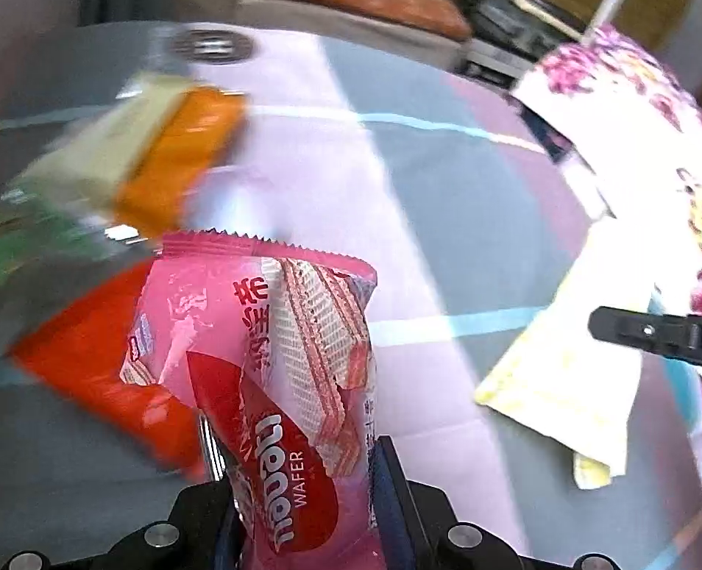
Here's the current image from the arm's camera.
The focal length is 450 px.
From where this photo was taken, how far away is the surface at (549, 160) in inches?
18.6 inches.

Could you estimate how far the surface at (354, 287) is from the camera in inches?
4.5 inches.

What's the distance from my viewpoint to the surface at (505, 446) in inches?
9.2 inches.

